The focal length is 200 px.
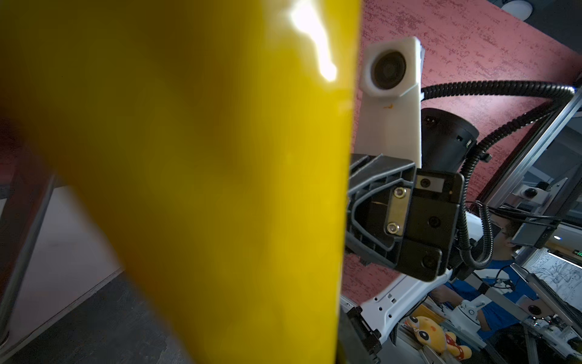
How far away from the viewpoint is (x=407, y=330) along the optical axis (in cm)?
73.6

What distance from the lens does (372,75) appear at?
140 millimetres

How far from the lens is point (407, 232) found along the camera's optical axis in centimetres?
13.7

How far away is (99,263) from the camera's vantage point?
0.310 metres

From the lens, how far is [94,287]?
28.2 cm

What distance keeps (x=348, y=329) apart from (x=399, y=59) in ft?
0.465

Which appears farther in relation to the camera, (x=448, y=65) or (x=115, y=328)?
(x=448, y=65)

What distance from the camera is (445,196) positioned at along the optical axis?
13.3cm

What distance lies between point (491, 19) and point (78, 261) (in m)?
1.052

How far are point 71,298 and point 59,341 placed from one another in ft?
0.215

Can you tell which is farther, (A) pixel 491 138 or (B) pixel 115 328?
(B) pixel 115 328

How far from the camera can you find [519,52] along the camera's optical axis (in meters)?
0.569

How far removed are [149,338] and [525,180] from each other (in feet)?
3.150

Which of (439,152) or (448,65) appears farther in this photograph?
(448,65)

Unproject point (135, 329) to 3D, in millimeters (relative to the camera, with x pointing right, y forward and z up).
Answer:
(-244, 324, -220)

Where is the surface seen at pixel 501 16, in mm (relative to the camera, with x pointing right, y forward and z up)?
(587, 564, 423)

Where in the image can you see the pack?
(188, 158)

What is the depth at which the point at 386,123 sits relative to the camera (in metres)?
0.153
